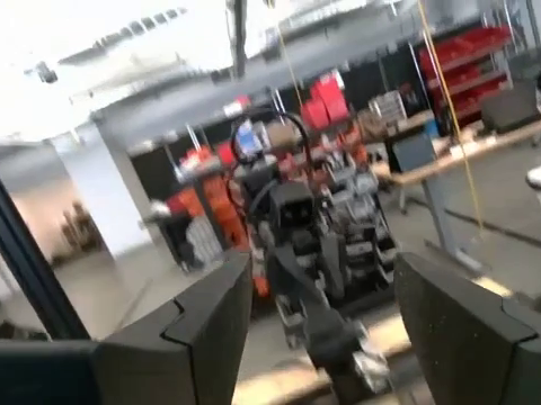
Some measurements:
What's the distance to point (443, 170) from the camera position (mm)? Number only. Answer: 2066
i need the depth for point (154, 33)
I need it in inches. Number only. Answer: 145.7
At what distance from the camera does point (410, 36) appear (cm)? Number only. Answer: 457.0
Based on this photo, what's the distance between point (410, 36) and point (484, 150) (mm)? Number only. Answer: 3169
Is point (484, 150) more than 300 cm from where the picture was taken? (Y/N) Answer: N
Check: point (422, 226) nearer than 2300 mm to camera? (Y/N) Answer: N
